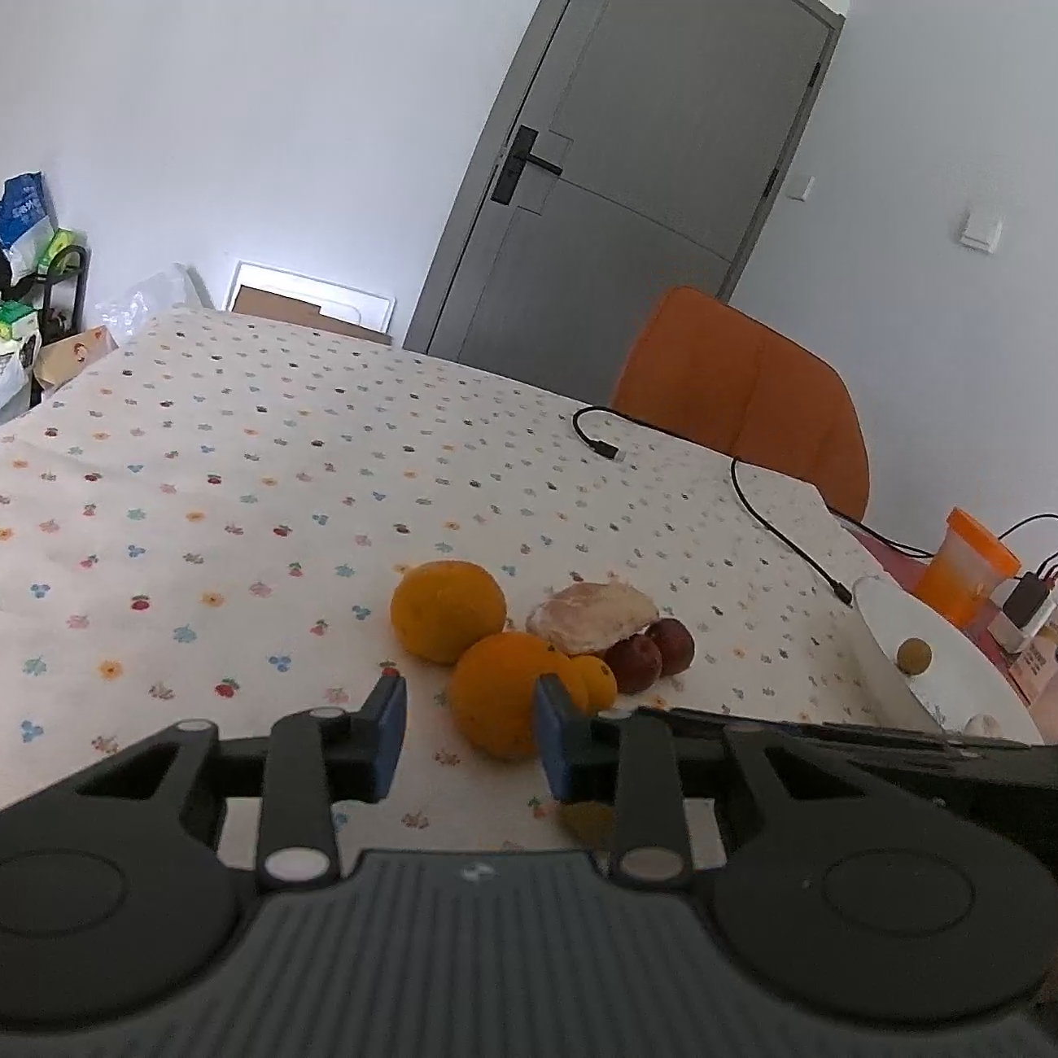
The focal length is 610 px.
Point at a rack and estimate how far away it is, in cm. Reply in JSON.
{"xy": [67, 266], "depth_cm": 125.3}
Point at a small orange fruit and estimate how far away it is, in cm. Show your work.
Pixel: (492, 681)
Endpoints: (463, 734), (560, 652)
Size in the image = √((560 − 463)² + (734 − 652)²) = 127 px
True size ≈ 3.9 cm
Depth = focal length × true size / size in the image = 610 × 3.9 / 127 = 18.7 cm
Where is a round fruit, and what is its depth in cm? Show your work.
Pixel: (448, 608)
Endpoints: (398, 639), (490, 576)
Size in the image = √((490 − 398)² + (639 − 576)²) = 112 px
True size ≈ 3.8 cm
Depth = focal length × true size / size in the image = 610 × 3.8 / 112 = 20.7 cm
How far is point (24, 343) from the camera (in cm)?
109.9
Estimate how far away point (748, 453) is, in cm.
82.2
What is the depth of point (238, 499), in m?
0.248
